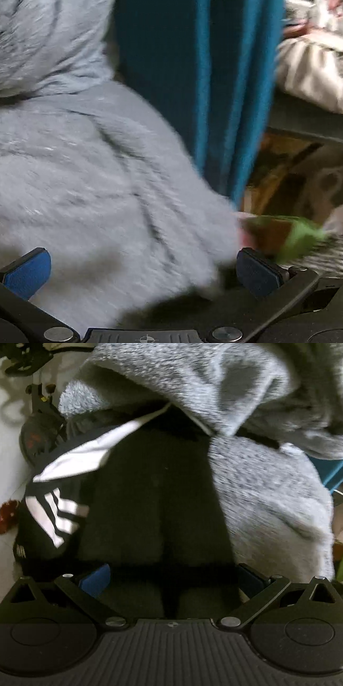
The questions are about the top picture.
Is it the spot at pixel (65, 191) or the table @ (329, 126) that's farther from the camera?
table @ (329, 126)
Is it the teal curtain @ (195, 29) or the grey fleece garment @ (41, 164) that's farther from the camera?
teal curtain
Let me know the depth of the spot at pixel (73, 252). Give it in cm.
20.4
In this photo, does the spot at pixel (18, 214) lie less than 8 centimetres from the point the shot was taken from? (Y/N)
N
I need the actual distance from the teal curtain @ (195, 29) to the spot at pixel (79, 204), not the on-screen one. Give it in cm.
18.7
